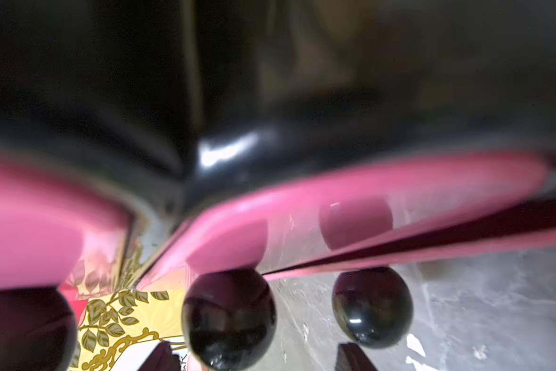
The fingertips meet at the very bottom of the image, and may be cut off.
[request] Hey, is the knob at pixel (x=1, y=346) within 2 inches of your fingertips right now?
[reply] no
